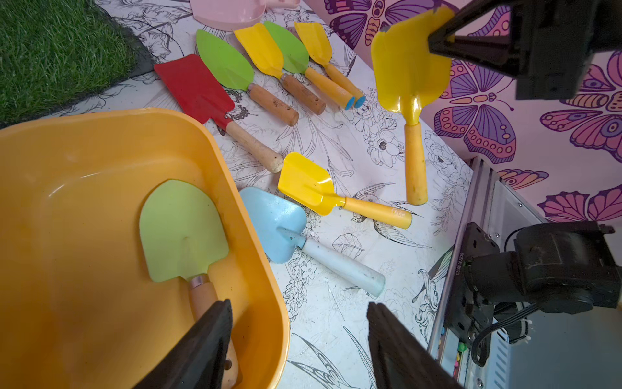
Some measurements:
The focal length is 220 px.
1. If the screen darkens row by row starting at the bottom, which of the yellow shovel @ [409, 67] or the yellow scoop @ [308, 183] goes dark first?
The yellow scoop
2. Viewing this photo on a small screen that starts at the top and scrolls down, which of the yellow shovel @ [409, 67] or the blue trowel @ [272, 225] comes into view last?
The blue trowel
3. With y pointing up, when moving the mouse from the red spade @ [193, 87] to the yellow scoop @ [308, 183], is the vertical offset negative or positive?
Negative
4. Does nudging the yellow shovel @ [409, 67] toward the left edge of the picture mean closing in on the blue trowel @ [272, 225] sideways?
Yes
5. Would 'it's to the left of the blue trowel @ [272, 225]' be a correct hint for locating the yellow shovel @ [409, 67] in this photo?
No
